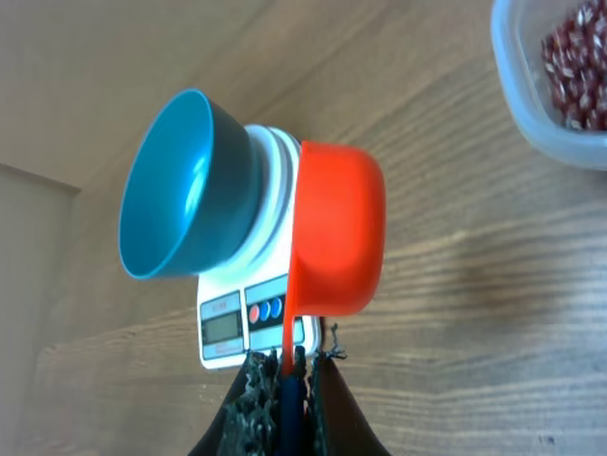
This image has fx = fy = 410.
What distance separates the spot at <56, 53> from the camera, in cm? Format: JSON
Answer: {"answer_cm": 60.0}
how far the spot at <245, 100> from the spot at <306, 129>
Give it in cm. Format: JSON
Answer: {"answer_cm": 13.9}
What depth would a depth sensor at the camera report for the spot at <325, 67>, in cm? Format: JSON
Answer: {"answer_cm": 39.4}
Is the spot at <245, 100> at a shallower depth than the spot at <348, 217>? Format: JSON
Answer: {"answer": false}
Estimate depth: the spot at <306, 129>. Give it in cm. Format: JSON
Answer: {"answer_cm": 39.1}
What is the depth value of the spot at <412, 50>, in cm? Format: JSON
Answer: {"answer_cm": 31.7}
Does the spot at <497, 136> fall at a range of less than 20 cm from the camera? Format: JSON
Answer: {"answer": false}
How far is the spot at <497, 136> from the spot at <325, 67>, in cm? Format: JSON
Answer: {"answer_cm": 20.1}
